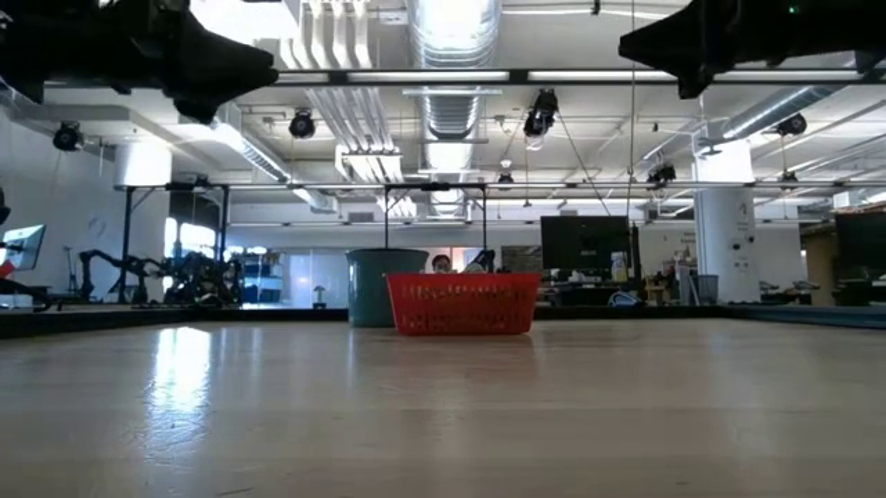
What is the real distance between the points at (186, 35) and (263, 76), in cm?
8.2
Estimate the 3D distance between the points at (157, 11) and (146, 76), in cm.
8.5
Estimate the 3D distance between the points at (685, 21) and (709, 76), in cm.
8.9
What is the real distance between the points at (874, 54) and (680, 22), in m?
0.158
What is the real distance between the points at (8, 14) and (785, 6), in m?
0.673
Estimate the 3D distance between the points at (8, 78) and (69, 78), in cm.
4.1
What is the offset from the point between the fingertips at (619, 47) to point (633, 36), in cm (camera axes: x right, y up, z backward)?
0.7, 0.4, 1.5
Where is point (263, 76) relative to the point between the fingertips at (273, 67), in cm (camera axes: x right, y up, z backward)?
-1.4, -0.6, -1.0
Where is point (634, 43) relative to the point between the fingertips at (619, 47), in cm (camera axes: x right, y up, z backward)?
0.8, -0.3, 1.6
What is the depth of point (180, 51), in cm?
38.3
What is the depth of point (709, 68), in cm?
47.5
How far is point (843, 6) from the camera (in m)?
0.376
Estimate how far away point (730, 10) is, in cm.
37.8
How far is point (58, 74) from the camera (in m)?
0.398
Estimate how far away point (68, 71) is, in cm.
39.6
